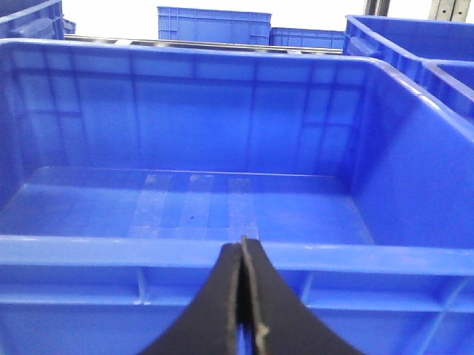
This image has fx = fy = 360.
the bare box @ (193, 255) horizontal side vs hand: left
